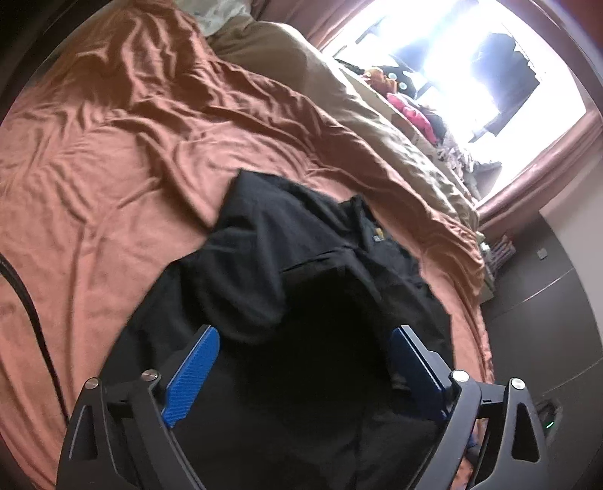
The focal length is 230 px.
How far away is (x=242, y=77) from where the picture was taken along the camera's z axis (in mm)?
445

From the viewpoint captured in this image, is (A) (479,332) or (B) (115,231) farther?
(A) (479,332)

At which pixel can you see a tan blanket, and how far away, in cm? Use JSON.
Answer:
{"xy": [339, 98], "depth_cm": 68.3}

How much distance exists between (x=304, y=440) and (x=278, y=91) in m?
0.712

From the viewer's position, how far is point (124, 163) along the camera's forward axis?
0.226m

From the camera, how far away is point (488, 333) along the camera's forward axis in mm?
1179

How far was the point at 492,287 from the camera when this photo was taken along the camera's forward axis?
1226 mm

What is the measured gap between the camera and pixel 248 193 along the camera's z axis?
0.300 metres

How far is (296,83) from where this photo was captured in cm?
59.3

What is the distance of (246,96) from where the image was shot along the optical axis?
0.451 metres

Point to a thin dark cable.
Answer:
[34, 320]

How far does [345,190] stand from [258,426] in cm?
48.9

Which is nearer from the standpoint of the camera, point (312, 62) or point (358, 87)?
point (312, 62)

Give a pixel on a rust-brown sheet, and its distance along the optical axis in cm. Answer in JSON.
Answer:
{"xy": [113, 170], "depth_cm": 21.2}

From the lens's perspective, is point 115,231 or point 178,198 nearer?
point 115,231

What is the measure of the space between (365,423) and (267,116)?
0.611 meters

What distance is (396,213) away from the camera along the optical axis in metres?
0.593

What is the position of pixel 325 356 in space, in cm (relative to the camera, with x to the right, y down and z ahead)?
(2.5, 10.8, 24.2)

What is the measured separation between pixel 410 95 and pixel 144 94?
1875 mm

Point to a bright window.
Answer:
(471, 57)

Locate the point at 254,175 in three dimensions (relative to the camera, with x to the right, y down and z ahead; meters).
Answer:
(-0.077, -0.133, 0.341)

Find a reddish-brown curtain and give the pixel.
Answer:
[547,158]

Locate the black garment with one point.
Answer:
(302,264)
